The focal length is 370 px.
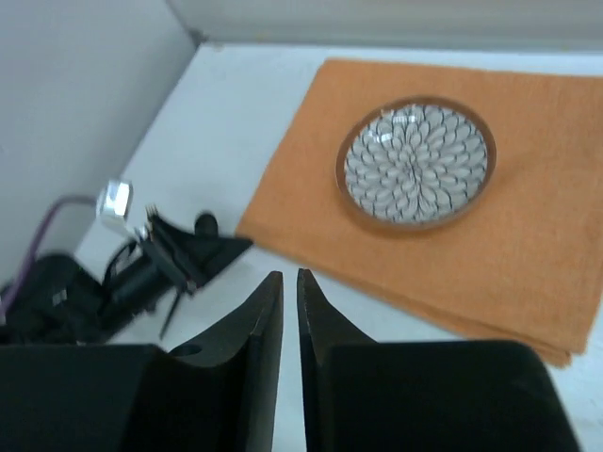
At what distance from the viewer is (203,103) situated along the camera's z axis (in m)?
0.735

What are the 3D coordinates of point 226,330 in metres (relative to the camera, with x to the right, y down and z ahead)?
(-0.018, 0.024, 0.087)

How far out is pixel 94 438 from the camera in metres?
0.029

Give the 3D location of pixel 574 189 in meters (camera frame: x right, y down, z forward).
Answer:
(0.315, -0.045, 0.428)

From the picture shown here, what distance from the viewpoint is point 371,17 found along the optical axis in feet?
2.056

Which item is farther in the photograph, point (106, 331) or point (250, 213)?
point (250, 213)

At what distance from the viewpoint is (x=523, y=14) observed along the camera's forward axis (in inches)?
20.35

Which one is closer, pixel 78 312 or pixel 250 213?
pixel 78 312

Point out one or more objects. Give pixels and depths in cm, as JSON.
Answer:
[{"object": "cloth", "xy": [528, 254], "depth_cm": 41.9}]

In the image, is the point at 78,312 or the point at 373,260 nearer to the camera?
the point at 78,312

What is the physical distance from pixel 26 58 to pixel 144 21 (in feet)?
0.848

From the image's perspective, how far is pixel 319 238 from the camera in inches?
20.28

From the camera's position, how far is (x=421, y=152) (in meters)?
0.513

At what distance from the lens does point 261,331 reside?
3.47 inches

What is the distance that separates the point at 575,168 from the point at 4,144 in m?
0.857

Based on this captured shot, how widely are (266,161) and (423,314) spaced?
347 millimetres

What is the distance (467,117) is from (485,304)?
0.243m

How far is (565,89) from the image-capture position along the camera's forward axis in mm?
478
